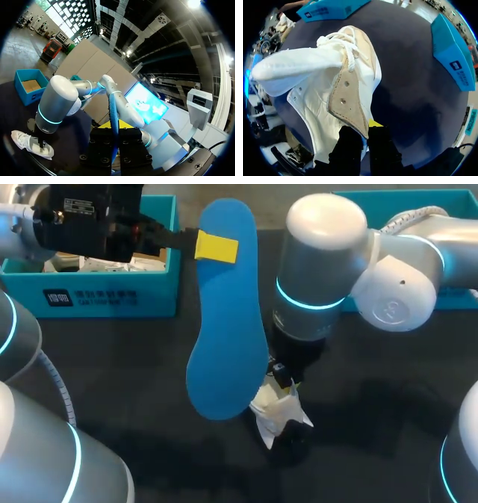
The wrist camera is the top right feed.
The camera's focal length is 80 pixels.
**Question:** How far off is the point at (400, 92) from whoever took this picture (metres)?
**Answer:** 0.209 metres

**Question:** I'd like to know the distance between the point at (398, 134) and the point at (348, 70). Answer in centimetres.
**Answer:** 24.0 centimetres

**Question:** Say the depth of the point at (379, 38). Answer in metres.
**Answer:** 0.217 metres

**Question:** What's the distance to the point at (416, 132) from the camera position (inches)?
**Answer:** 7.9 inches

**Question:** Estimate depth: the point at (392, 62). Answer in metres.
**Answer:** 0.212 metres

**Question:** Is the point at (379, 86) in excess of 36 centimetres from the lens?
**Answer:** no

